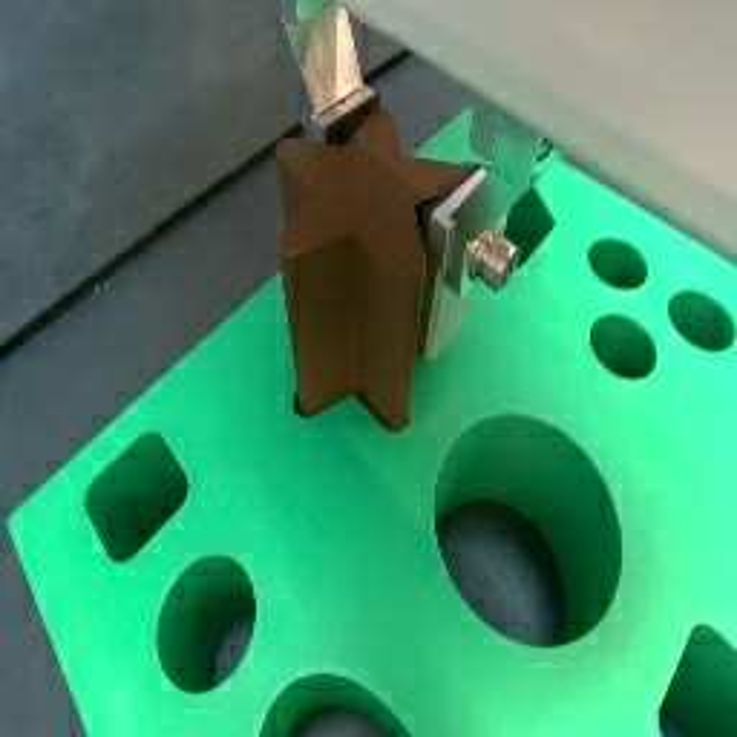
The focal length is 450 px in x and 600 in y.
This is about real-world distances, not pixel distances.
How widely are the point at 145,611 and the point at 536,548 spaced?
13.5cm

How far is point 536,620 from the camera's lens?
0.526 ft

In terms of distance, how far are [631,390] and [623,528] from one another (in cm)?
3.8

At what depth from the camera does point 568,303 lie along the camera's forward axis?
163 mm

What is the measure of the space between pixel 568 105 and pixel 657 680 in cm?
10.4

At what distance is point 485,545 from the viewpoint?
6.79 inches

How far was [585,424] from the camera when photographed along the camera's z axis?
0.461 feet

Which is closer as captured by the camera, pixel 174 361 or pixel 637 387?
pixel 637 387

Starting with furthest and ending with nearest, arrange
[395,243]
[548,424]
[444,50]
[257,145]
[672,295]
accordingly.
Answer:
[257,145]
[672,295]
[548,424]
[395,243]
[444,50]

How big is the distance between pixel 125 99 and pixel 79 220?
0.058 meters

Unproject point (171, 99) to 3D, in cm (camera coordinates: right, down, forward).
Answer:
(-11.1, -12.1, 26.4)

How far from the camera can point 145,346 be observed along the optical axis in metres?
0.231

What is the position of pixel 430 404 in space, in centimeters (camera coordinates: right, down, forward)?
(2.3, 0.8, 14.6)

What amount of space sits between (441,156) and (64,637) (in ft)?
0.618

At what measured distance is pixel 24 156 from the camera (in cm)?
23.0

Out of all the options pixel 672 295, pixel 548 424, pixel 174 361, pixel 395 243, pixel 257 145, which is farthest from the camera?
pixel 257 145

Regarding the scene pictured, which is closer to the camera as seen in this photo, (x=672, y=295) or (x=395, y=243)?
(x=395, y=243)

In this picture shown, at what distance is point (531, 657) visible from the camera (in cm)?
11.2

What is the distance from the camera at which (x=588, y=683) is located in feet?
0.357

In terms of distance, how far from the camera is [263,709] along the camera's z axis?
0.111 metres

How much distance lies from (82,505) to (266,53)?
0.246 meters

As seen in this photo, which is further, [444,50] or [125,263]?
[125,263]

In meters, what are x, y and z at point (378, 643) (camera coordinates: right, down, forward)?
(0.005, 0.052, 0.115)
